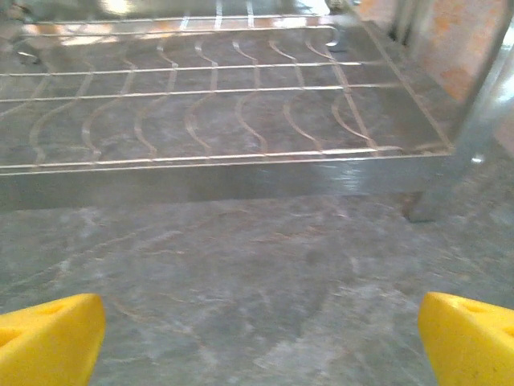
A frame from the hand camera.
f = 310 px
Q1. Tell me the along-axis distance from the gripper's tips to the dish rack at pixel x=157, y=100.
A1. 9.9in

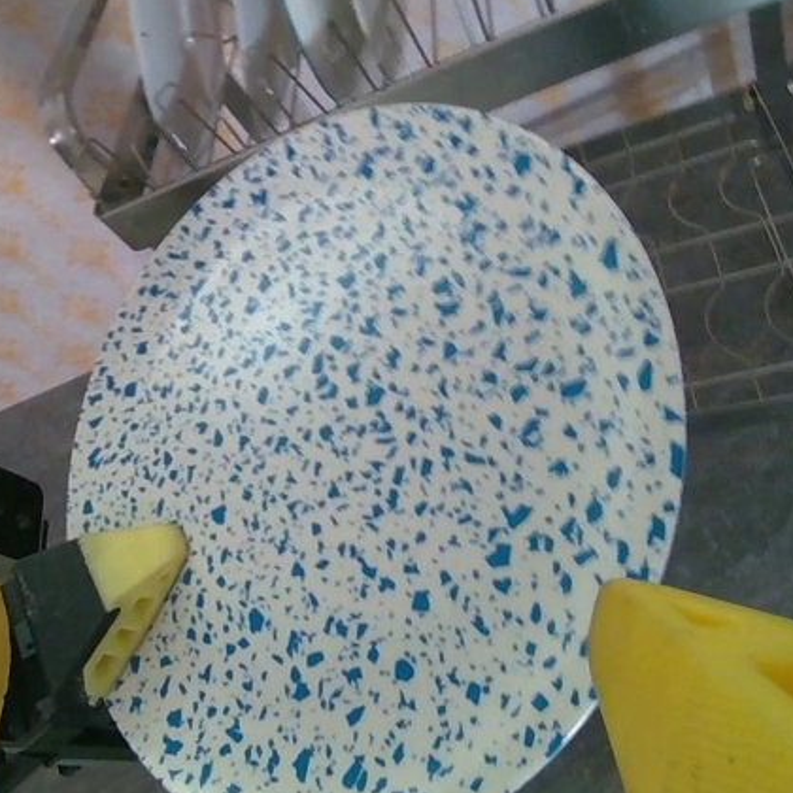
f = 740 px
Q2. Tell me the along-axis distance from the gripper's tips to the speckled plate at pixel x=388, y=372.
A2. 6.1in

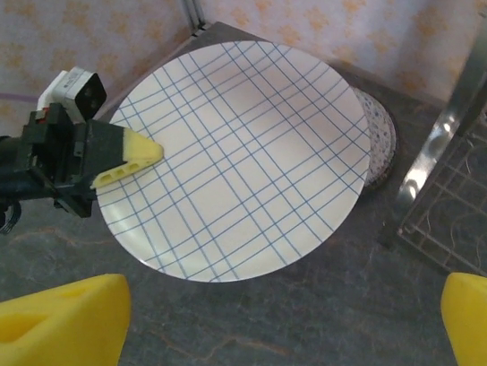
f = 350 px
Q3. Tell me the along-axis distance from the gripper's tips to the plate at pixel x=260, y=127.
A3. 9.8in

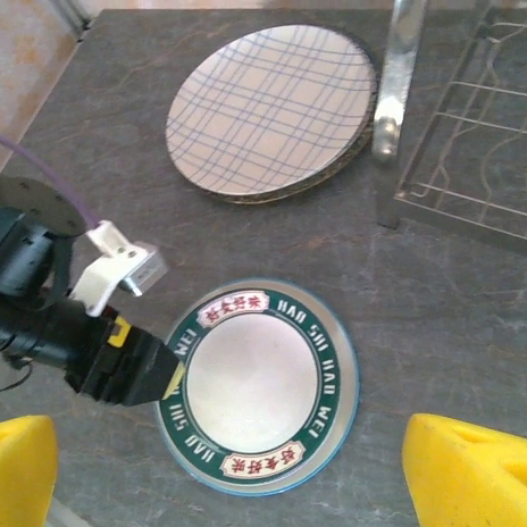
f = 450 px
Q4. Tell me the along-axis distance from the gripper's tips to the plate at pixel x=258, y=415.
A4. 9.9in

